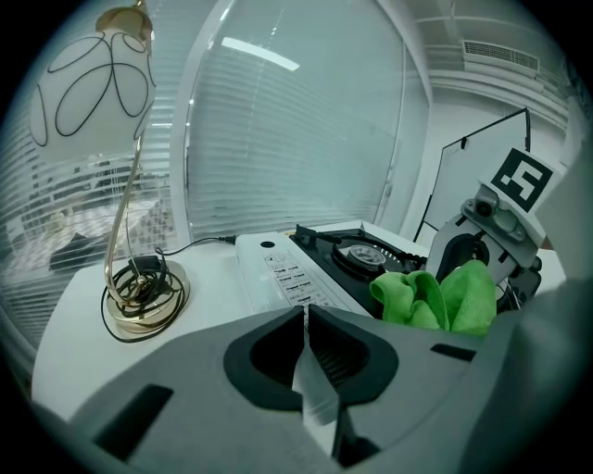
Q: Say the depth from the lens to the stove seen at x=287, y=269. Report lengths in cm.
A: 16.7 cm
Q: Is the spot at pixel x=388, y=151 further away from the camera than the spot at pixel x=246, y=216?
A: Yes
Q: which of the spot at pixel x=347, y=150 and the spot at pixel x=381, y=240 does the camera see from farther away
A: The spot at pixel x=347, y=150
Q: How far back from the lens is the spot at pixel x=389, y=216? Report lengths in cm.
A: 107.0 cm
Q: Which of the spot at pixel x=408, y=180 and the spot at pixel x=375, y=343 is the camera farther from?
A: The spot at pixel x=408, y=180
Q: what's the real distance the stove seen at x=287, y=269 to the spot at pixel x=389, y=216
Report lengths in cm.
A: 120.8 cm
